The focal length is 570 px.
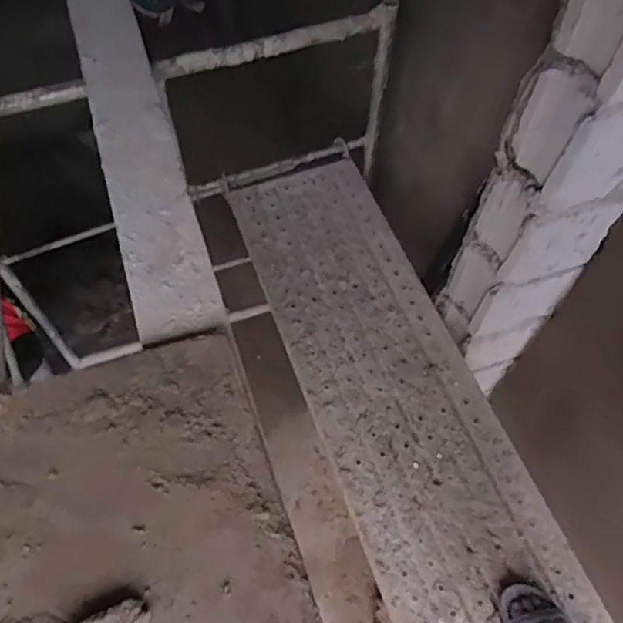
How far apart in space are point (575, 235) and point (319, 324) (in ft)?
2.075

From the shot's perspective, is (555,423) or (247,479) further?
(555,423)

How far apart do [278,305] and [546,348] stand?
0.692m

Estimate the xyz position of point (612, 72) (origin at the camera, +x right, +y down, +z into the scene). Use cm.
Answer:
(41.4, -32.9, 82.6)

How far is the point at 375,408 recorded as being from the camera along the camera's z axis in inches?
54.09

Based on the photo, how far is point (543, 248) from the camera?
117.8cm

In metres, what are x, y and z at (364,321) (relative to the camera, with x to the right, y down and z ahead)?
(0.135, 0.029, 1.498)

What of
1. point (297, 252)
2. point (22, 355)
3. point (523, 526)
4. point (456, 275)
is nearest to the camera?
point (523, 526)

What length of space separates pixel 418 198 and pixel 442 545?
101.9cm

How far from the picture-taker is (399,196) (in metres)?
1.797

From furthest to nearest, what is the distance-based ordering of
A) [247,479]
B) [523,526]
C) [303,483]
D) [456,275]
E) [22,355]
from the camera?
[303,483], [22,355], [456,275], [523,526], [247,479]

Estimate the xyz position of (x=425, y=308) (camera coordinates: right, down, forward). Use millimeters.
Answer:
(301, -5, 1533)

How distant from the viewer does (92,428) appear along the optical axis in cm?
82.5

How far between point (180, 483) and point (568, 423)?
1.081 m

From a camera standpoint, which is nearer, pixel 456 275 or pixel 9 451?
pixel 9 451

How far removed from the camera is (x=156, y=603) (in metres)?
0.703

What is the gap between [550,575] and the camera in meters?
1.180

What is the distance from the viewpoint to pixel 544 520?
1239mm

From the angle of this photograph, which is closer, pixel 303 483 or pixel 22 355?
pixel 22 355

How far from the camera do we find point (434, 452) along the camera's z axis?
1316 millimetres

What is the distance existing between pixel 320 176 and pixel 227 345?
3.275ft

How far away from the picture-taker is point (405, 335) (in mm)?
1483

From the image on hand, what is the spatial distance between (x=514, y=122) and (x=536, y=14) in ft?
0.909
